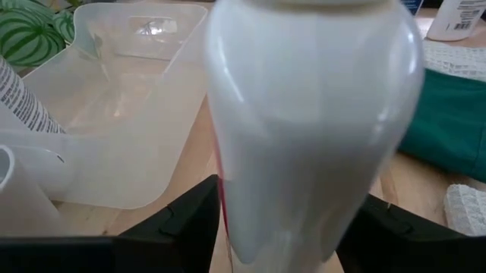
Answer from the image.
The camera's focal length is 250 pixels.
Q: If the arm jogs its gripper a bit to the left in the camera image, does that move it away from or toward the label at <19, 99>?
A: toward
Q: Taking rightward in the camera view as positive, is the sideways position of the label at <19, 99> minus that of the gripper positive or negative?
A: negative
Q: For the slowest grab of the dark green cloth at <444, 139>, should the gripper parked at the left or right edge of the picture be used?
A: left
